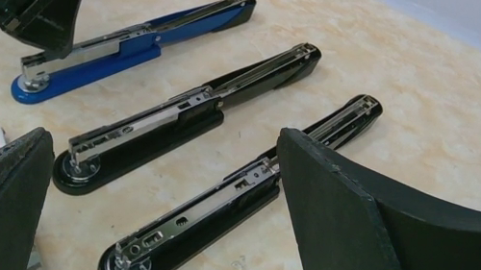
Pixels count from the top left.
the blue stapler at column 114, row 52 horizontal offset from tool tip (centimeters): left 6
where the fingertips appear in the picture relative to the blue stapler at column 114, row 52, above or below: below
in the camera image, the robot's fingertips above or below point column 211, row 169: above
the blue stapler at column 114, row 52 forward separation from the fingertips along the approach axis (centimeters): 21
